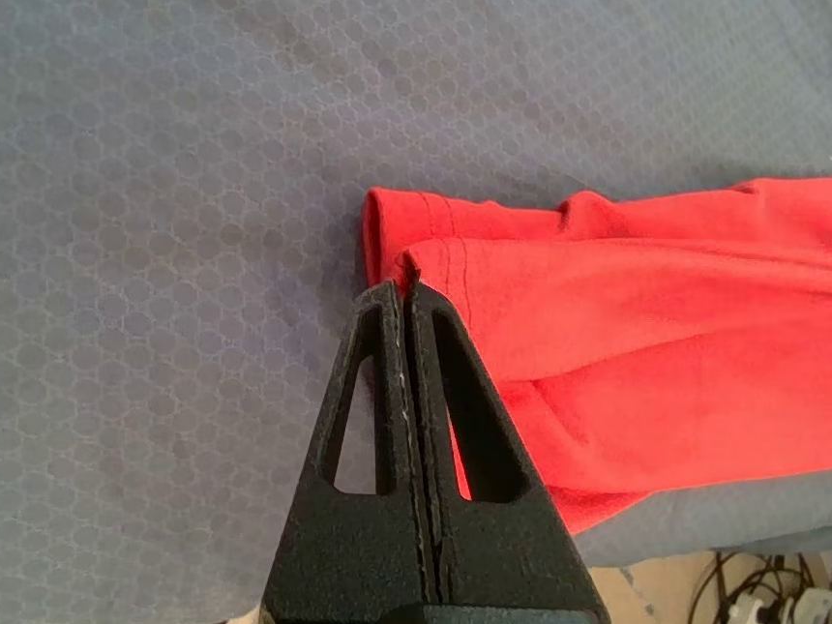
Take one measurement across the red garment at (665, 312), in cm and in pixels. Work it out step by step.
True size ≈ 11.7 cm
Edge pixels: (662, 197), (670, 488)
Size in pixels = sqrt((670 - 662)^2 + (488 - 197)^2) = 291 px
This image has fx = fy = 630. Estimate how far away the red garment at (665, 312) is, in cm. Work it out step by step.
Depth = focal length * true size / size in pixels = 630 * 11.7 / 291 = 25.3 cm
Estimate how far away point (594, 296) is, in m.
0.20
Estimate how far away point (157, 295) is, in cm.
17.7
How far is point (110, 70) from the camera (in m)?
0.17
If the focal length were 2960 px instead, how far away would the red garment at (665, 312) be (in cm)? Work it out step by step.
Depth = focal length * true size / size in pixels = 2960 * 11.7 / 291 = 119.0 cm
